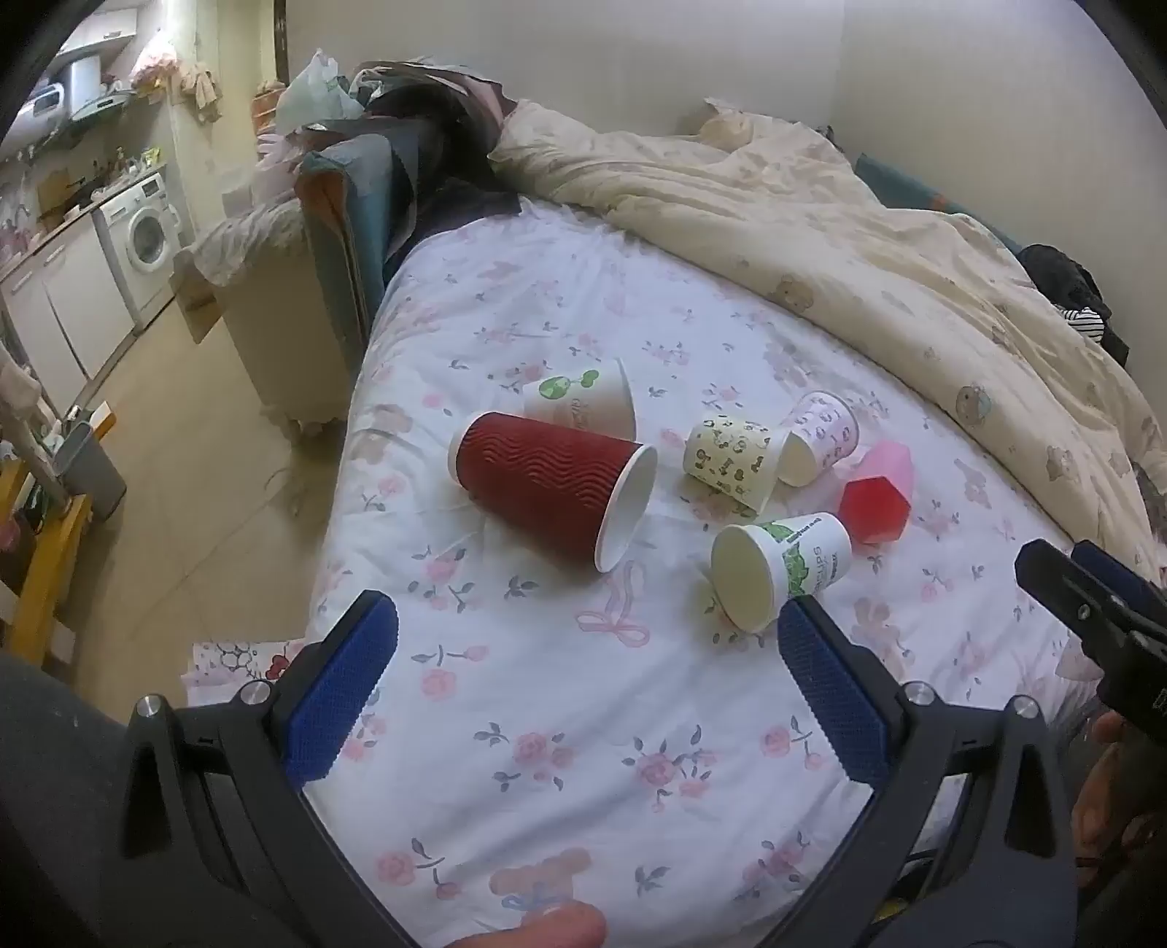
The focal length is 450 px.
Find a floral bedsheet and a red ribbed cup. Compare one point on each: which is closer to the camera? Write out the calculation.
Floral bedsheet: at (556, 735), depth ≈ 21.2 cm
Red ribbed cup: at (573, 488), depth ≈ 25.4 cm
Compare the depths: 21.2 < 25.4
Closer: floral bedsheet
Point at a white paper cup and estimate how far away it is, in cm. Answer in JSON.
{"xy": [767, 564], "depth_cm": 23.7}
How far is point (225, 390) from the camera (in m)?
1.08
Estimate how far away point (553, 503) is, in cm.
26.1
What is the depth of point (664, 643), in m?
0.26
